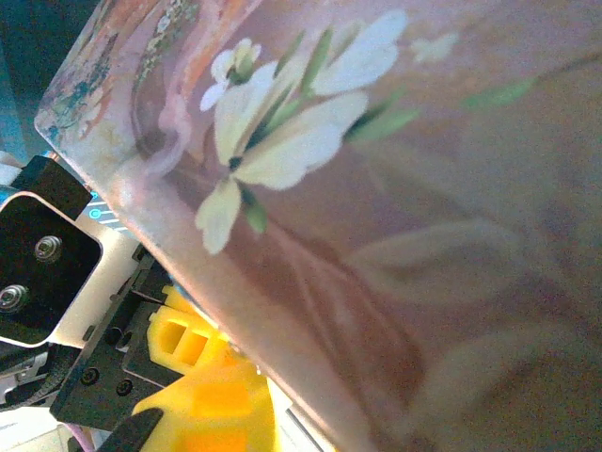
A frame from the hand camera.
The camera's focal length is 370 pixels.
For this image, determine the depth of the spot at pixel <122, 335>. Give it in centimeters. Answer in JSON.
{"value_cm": 14.2}
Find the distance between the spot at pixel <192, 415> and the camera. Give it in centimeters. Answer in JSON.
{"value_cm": 6.1}
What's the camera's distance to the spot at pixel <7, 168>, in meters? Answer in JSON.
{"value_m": 0.116}
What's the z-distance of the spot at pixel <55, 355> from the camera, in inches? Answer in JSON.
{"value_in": 7.2}
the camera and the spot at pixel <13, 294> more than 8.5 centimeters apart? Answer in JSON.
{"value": true}
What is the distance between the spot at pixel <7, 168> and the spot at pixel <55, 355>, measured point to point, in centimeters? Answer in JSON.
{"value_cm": 11.1}
